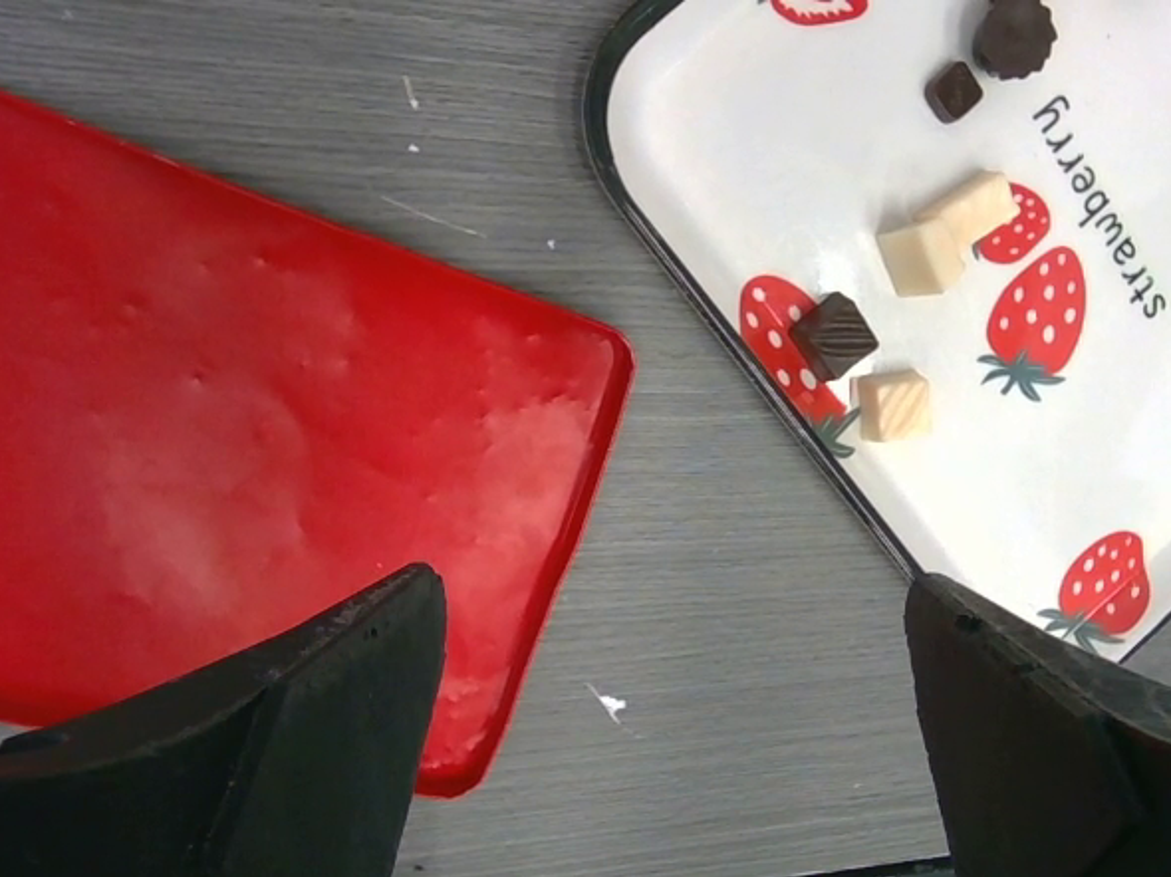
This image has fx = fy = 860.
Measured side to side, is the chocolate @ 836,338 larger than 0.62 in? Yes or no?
yes
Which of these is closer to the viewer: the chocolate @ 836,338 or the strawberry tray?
the chocolate
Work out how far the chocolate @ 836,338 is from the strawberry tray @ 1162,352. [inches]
approximately 6.5 in
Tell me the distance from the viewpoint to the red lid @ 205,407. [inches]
approximately 11.7 in
